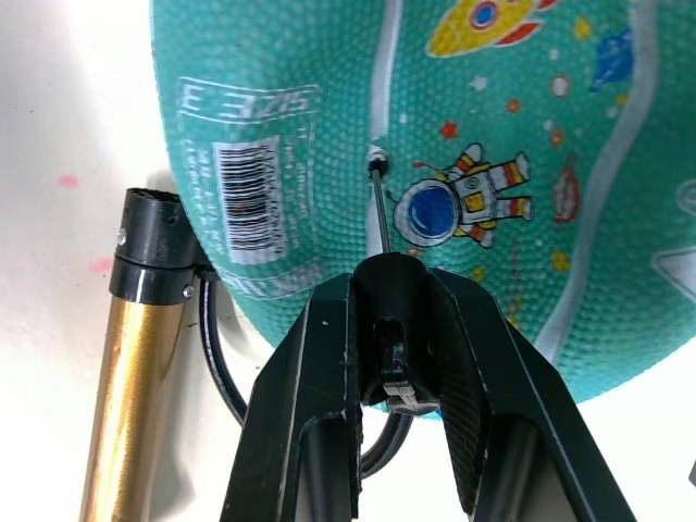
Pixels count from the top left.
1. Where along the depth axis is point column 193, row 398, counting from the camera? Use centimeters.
About 20.7 cm.
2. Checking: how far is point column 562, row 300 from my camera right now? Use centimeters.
About 10.1 cm.
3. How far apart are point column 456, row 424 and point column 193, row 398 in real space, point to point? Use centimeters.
About 16.9 cm.
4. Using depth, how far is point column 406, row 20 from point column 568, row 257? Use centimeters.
About 7.0 cm.
